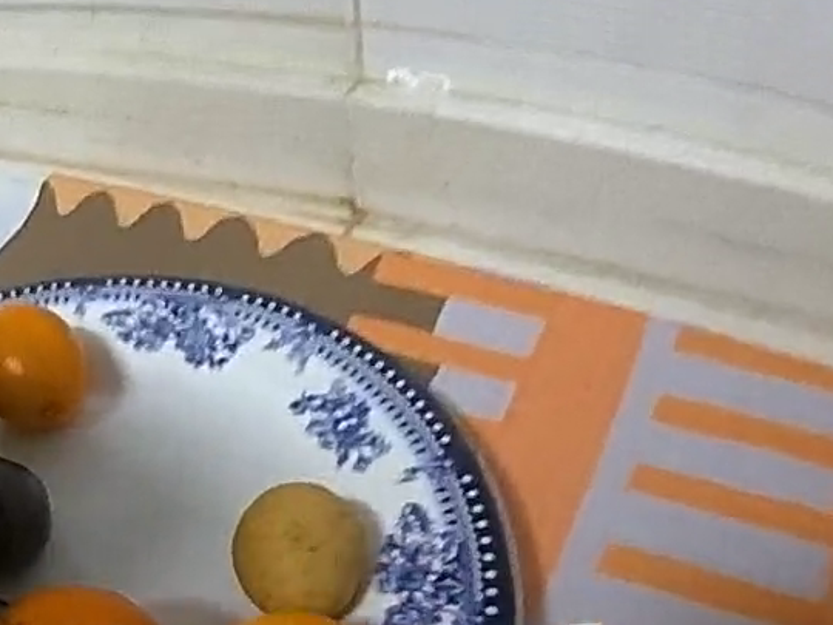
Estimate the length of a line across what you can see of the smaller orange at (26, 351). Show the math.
Physical size: about 3.4 cm
Edge pixels: (16, 301), (42, 430)
Size in the image = sqrt((42 - 16)^2 + (430 - 301)^2) = 132 px
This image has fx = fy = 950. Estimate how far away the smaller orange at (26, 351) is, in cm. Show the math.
Depth = focal length * physical size / size in the image = 950 * 3.4 / 132 = 24.5 cm
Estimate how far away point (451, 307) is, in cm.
26.6
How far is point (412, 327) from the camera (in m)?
0.26
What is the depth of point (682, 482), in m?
0.22
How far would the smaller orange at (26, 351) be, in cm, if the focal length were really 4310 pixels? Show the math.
Depth = focal length * physical size / size in the image = 4310 * 3.4 / 132 = 111.0 cm
